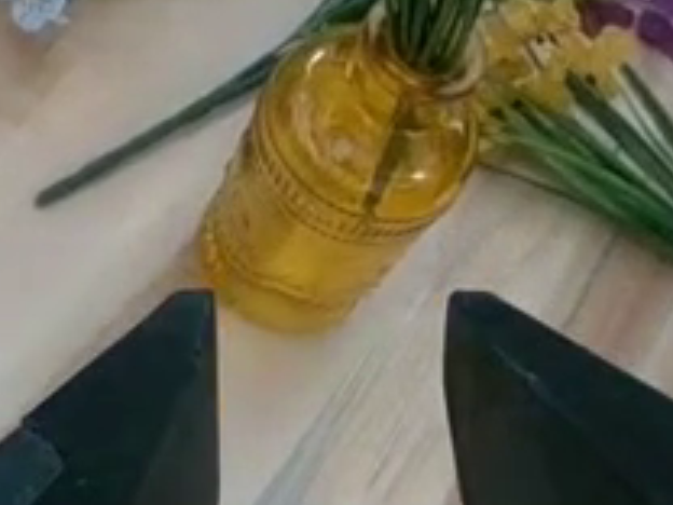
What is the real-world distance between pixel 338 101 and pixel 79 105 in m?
0.122

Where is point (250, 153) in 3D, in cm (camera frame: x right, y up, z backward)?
(-2.5, 2.9, -30.0)

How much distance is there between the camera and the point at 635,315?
0.406 m

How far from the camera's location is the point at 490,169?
41.1 centimetres

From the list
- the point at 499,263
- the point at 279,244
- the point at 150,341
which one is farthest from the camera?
the point at 499,263

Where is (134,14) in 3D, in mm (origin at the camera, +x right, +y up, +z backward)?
(-76, 89, -383)

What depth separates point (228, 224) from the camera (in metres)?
0.326

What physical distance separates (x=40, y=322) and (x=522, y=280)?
0.175 m

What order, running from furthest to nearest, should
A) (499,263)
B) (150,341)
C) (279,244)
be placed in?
(499,263) > (279,244) > (150,341)

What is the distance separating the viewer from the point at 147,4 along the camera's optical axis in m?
0.387

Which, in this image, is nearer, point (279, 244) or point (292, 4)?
point (279, 244)

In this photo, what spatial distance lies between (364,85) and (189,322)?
0.181m

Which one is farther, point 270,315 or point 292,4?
point 292,4

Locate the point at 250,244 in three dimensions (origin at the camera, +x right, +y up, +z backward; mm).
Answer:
(-27, 3, -317)

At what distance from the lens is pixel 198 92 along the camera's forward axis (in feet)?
1.240

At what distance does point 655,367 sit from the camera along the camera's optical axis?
398 mm

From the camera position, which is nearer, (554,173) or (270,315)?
(270,315)

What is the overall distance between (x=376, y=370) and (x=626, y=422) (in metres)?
0.281

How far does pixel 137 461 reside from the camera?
0.228ft

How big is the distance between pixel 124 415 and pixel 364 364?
0.282 metres

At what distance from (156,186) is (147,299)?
0.042 m

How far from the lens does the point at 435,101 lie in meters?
0.269

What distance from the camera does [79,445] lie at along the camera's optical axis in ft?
0.236
